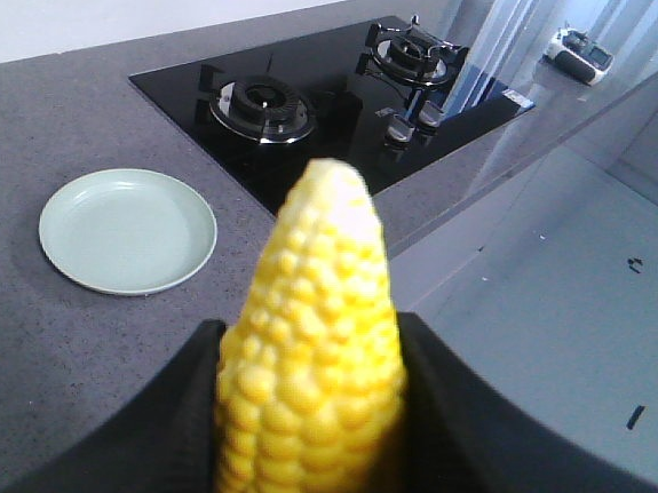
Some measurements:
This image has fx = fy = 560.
(1) How far away from the viewer does the yellow cob at (317, 249) sit?
Solution: 96 millimeters
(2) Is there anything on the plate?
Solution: No, the plate is empty.
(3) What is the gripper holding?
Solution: The gripper appears to be holding a yellow corn cob.
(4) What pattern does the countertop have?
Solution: Speckled
(5) The yellow cob at (317, 249) is how far from the pale green plate at (128, 231)?
Solution: 624 millimeters
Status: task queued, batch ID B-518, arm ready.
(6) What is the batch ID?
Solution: The batch ID is B-518.
(7) which is deeper the spot at pixel (402, 24) or the pale green plate at (128, 231)
Solution: the spot at pixel (402, 24)
